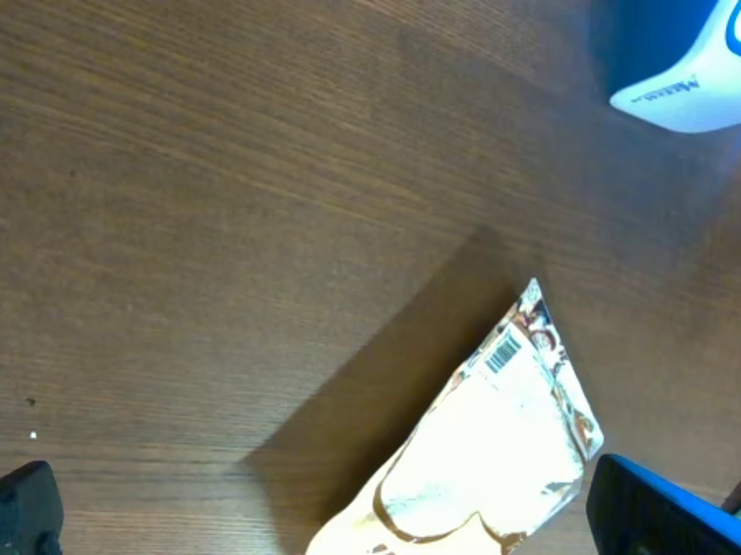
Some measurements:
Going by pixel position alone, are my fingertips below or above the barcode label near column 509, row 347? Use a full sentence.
In the shot, the fingertips are below the barcode label near column 509, row 347.
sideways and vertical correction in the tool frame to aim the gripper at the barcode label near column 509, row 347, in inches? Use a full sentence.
Aligning the claw with the barcode label near column 509, row 347 in the gripper frame takes 4.3 inches to the right and 3.8 inches down.
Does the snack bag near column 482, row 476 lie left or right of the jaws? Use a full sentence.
To center on the snack bag near column 482, row 476, the arm must translate right.
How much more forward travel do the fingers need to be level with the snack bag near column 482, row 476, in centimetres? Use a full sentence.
The along-axis distance from the fingertips to the snack bag near column 482, row 476 works out to 17.1 centimetres.
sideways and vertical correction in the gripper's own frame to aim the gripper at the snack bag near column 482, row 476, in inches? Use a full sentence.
To line the gripper up with the snack bag near column 482, row 476 in its own frame, it should move 3.7 inches to the right and 6.5 inches down.
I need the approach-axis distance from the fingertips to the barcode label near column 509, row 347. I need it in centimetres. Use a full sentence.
In the pointing direction, the distance still to close between the jaws and the barcode label near column 509, row 347 is 20.5 centimetres.
